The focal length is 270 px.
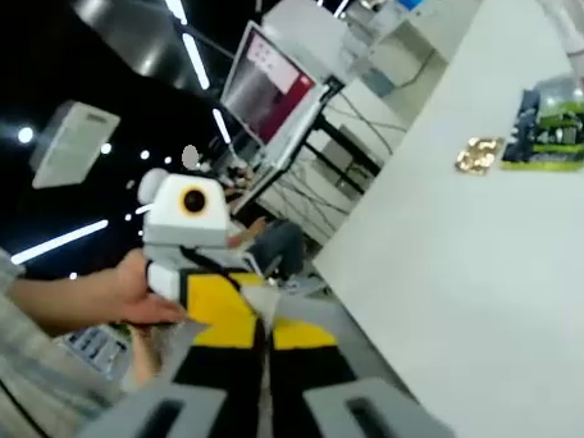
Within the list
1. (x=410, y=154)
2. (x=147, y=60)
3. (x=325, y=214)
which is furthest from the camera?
(x=325, y=214)

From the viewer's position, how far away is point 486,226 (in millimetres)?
217

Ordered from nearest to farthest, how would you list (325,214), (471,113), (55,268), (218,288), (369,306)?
(218,288)
(369,306)
(471,113)
(325,214)
(55,268)

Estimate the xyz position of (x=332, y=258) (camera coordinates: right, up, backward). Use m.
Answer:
(0.071, -0.069, -0.464)

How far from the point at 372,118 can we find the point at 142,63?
67.37 inches

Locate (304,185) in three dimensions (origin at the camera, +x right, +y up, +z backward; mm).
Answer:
(88, 241, -1898)

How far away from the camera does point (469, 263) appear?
8.35 inches

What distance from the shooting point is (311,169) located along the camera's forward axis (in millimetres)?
1889

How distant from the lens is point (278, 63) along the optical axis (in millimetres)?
556

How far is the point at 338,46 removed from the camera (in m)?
3.924

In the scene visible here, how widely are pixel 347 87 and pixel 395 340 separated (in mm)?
2039

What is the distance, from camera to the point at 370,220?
0.434 metres

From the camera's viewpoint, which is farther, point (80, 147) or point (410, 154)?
point (80, 147)

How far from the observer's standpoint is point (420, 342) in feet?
0.668

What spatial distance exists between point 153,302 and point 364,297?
0.809ft

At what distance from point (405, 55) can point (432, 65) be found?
1.338 feet

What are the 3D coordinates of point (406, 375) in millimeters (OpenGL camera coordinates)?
(102, -137, -189)

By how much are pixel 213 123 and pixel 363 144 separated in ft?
12.952

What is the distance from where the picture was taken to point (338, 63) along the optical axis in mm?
3983

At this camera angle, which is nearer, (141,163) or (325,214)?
(325,214)

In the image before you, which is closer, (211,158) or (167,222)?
(167,222)

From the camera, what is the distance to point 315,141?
1925 mm

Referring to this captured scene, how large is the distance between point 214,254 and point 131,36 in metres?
0.680
